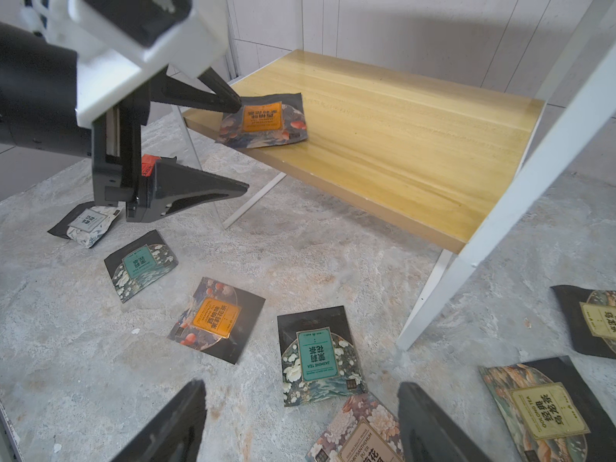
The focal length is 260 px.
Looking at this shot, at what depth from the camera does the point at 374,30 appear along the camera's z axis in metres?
0.522

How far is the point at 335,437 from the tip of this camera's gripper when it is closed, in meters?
0.181

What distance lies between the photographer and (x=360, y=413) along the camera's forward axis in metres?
0.237

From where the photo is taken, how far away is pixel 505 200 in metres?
0.125

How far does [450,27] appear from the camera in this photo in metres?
0.454

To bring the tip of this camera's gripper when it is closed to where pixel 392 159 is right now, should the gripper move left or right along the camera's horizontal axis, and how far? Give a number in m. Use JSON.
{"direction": "right", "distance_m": 0.068}

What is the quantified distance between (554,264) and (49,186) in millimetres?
841

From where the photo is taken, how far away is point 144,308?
0.318m

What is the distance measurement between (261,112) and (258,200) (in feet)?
0.622

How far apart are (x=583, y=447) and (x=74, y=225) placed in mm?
668

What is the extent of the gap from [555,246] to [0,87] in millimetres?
533

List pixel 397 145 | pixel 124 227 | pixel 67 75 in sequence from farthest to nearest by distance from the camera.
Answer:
1. pixel 124 227
2. pixel 397 145
3. pixel 67 75

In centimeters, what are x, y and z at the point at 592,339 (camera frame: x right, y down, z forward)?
(29.3, 10.5, 27.1)

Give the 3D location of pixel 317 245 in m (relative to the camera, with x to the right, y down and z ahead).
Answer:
(0.013, 0.021, 0.368)

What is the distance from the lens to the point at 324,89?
0.294 meters

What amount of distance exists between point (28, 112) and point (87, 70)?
0.149ft

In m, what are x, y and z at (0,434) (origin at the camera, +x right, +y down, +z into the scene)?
(-0.306, 0.188, 0.236)

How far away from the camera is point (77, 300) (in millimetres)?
330

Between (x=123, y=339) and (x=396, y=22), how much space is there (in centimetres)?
63.7

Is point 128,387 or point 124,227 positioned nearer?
point 128,387

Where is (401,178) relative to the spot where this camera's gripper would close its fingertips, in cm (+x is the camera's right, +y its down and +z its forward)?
(7.0, -9.0, 10.0)

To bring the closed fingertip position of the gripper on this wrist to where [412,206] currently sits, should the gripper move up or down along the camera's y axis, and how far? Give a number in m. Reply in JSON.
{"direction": "up", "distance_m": 0.070}

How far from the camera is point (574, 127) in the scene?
0.098 m

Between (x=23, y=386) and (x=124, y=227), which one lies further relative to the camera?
(x=124, y=227)

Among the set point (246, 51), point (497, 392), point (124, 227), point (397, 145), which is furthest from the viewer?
point (246, 51)

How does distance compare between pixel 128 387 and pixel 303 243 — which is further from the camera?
pixel 303 243

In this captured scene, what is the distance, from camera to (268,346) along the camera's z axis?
0.924ft
